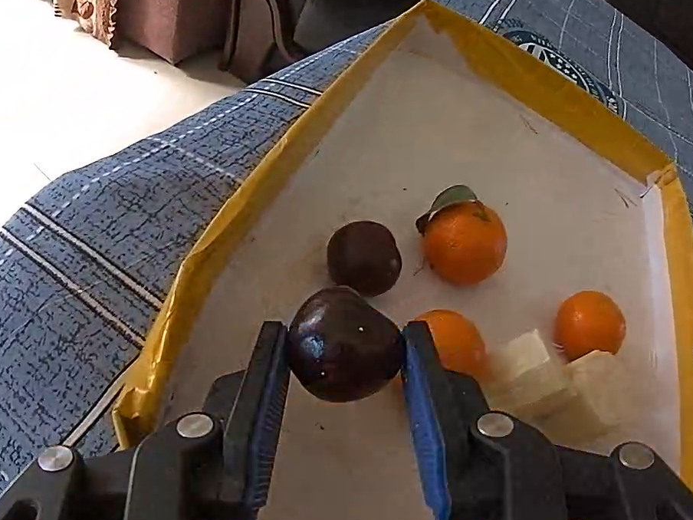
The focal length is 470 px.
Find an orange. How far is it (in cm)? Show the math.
Position in the image: (465, 237)
Edge pixels: (428, 262), (502, 224)
Span in the image = √((502 - 428)² + (262 - 224)²) = 83 px
Physical span ≈ 3.5 cm
Distance from the camera = focal length · physical span / span in the image = 470 · 3.5 / 83 = 19.8 cm
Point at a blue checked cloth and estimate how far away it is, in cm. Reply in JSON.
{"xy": [48, 313], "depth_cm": 13.5}
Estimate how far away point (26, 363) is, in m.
0.125
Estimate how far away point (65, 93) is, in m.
1.223
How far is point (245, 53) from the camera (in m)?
1.392
